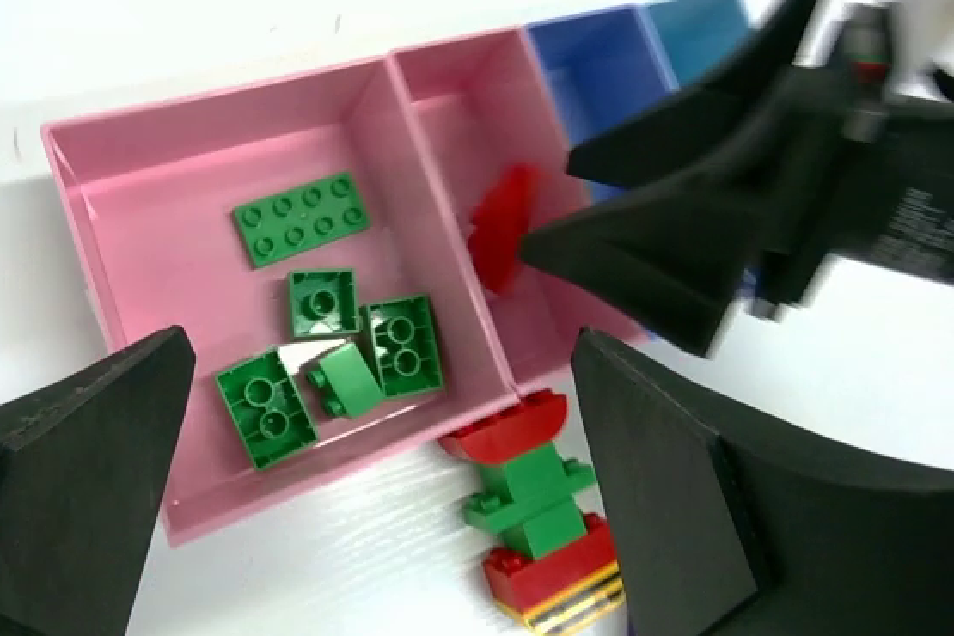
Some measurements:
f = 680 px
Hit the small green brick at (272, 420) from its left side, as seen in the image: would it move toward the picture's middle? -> yes
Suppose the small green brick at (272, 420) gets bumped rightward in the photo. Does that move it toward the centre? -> yes
